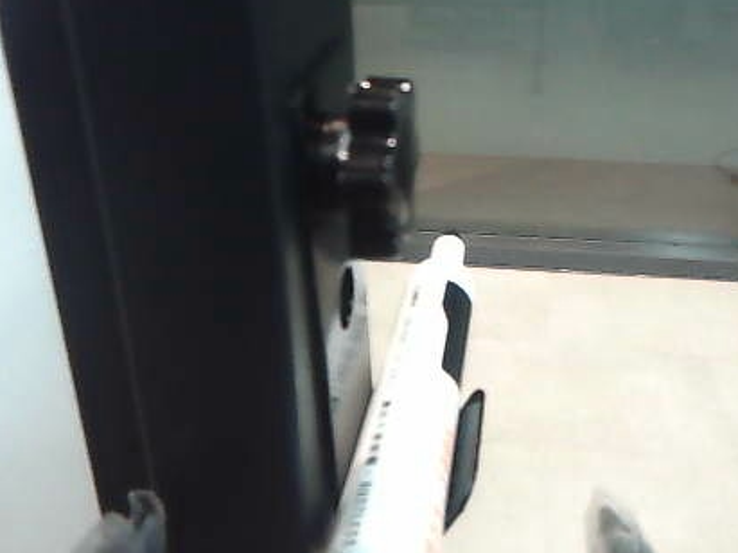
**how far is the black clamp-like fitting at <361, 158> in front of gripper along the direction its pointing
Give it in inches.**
around 0.8 inches

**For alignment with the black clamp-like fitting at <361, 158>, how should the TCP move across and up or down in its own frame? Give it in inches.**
0.1 inches to the left, 1.5 inches up

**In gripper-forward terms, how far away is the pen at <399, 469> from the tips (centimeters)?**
around 1.7 centimeters

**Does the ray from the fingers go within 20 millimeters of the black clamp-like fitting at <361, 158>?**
no

